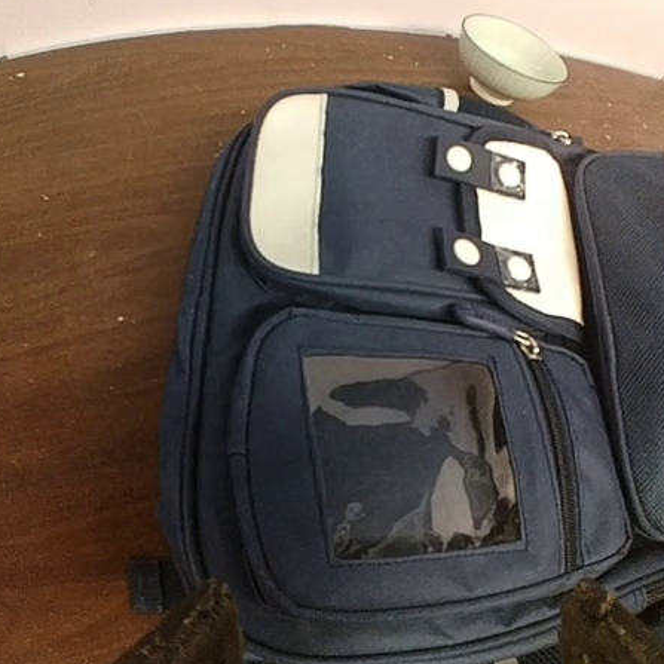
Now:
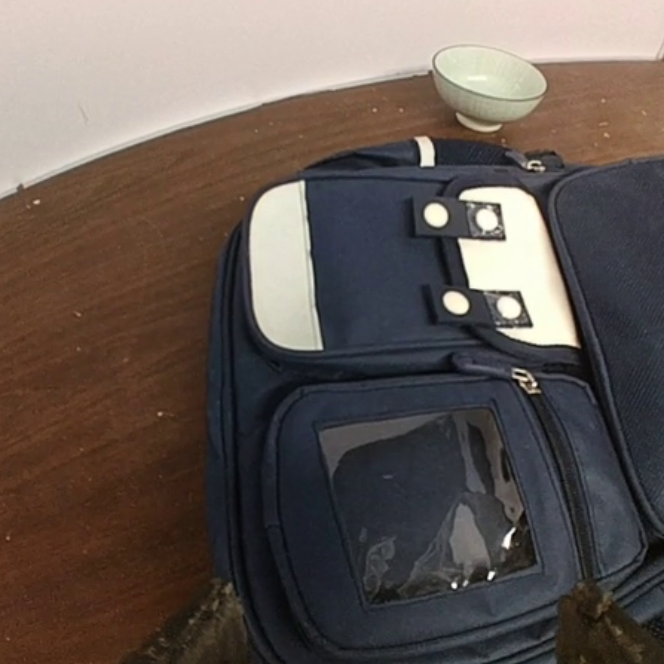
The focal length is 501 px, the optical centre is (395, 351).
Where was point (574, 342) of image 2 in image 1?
[578, 317]
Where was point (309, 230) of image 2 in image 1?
[324, 146]
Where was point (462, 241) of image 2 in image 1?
[481, 191]
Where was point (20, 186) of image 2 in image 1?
[3, 56]
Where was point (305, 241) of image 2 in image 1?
[317, 156]
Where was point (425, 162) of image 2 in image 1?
[449, 108]
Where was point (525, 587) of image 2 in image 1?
[506, 563]
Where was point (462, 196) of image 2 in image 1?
[488, 146]
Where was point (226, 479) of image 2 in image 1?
[188, 396]
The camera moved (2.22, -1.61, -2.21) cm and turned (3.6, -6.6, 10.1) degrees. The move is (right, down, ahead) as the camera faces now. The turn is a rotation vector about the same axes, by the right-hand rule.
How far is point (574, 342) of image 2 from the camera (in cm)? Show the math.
In image 1: (578, 317)
Lens distortion: too large to triangulate
Depth by eye ≈ 26.1 cm
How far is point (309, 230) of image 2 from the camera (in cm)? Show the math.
In image 1: (324, 146)
Lens distortion: too large to triangulate
Depth by eye ≈ 26.9 cm
